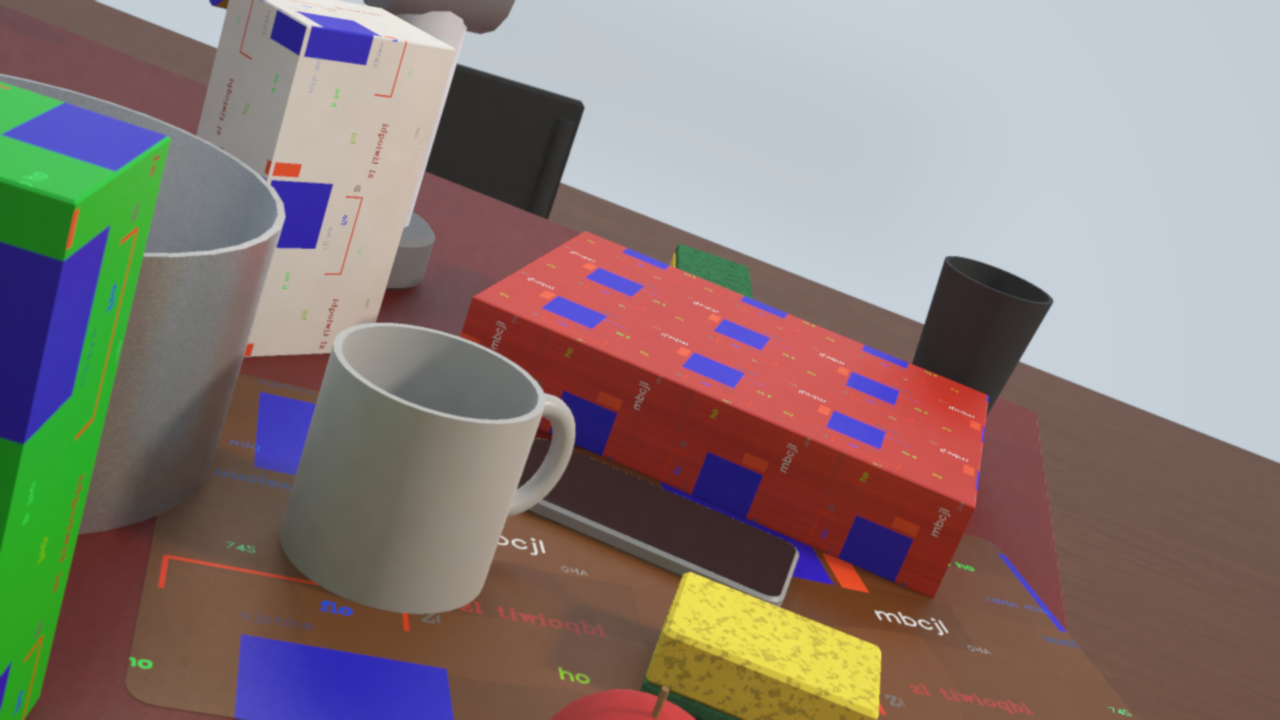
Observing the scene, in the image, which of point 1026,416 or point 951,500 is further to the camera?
point 1026,416

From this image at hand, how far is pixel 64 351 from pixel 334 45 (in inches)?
14.31

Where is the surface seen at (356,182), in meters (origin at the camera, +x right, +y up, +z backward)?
(-0.142, 0.089, -0.749)

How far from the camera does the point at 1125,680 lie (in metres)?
3.058

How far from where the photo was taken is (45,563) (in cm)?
41.8

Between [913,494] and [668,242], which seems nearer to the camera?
[913,494]

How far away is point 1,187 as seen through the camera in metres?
0.336

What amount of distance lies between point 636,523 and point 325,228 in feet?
0.708

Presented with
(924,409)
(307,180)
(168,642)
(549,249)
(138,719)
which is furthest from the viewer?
(549,249)

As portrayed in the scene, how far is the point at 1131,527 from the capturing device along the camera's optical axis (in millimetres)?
3950

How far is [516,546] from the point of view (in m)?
0.663

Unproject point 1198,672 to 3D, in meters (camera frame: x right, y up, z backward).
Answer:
(1.203, -0.673, -3.219)

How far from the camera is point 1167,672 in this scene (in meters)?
3.165

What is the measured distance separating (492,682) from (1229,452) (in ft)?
15.980

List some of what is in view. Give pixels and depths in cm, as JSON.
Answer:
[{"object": "phone", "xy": [663, 527], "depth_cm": 71.1}, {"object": "mug", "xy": [414, 469], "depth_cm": 55.9}]

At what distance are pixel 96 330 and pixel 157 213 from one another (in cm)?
30.2

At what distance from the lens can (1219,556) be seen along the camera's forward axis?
13.030 feet

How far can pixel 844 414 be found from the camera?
805 millimetres
